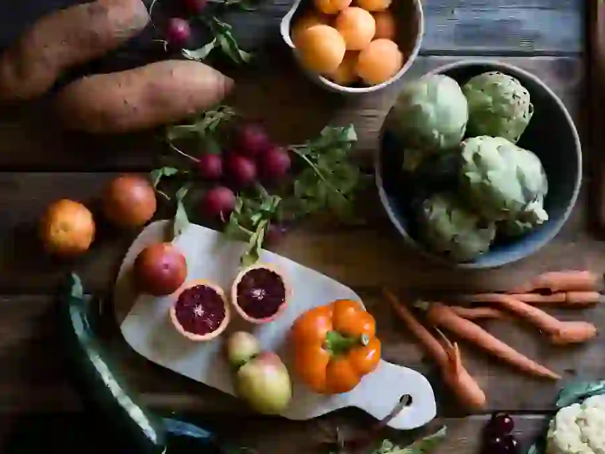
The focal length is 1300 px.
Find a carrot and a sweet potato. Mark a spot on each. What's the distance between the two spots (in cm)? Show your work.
Carrot: pixel (481, 337), depth: about 119.9 cm
Sweet potato: pixel (141, 97), depth: about 114.5 cm
Offset in the image plane: about 37.2 cm
Depth offset = 119.9 - 114.5 = 5.4 cm
Total distance = sqrt(offset in the image plane^2 + depth offset^2) = sqrt(37.2^2 + 5.4^2) = 37.6 cm
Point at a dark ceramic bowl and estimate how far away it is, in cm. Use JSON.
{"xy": [536, 139], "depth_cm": 117.1}
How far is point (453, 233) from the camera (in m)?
1.108
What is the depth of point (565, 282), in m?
1.212
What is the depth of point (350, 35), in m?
1.137
